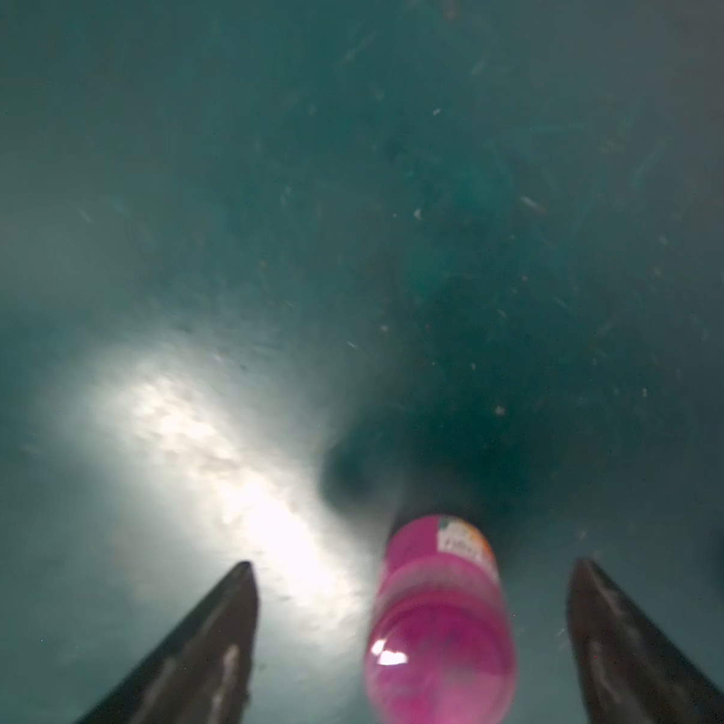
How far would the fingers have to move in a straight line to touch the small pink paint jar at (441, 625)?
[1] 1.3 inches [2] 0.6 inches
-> 2
